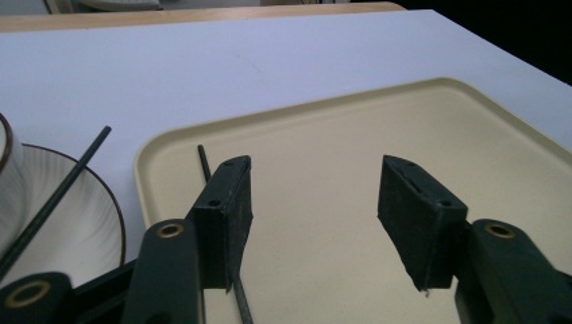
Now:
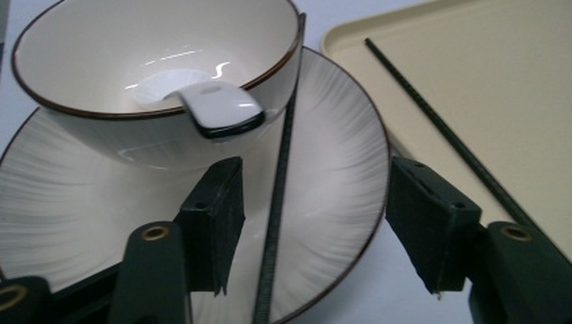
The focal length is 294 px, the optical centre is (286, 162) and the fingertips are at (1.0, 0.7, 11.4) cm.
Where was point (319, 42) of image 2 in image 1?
[134, 154]
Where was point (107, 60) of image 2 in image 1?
out of view
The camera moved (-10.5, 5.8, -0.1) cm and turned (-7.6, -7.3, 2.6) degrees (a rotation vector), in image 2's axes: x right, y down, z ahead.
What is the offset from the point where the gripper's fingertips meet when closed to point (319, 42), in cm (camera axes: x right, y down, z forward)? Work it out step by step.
Match in image 1: (134, 154)
Lens distortion: small
Corrected for the turn = (134, 154) rotated by (7.6, 7.3, -2.6) degrees = (176, 122)
Disparity in x = 176 − 319 = -143 px
Pixels from centre = 176 − 286 = -110 px
Depth = (focal length × move right − pixels from centre × move ahead) / disparity = (294 × (-10.5) − (-110) × (-0.1)) / (-143) = (-3087 − 11) / (-143) = -3098 / (-143) = 21.7 cm
Right of the camera = (x − centre x) × depth / focal length = (319 − 286) × 21.7 / 294 = 2.4 cm
Down from the camera = (y − centre y) × depth / focal length = (42 − 162) × 21.7 / 294 = -8.9 cm
From the fingertips = (right, down, depth) − fingertips = (2.4, -8.9, 21.7) − (1.0, 0.7, 11.4) = (1.4, -9.6, 10.3) cm
Is that point where the fingertips would close? no
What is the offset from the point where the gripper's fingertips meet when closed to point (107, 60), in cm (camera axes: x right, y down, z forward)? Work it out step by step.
Match in image 1: out of view, so can't triangulate
Estimated depth ≈ 15.1 cm
Right of the camera = (x − centre x) × depth / focal length = (107 − 286) × 15.1 / 294 = -9.2 cm
Down from the camera = (y − centre y) × depth / focal length = (60 − 162) × 15.1 / 294 = -5.2 cm
From the fingertips = (right, down, depth) − fingertips = (-9.2, -5.2, 15.1) − (1.0, 0.7, 11.4) = (-10.2, -5.9, 3.7) cm
Is that point where the fingertips would close? no
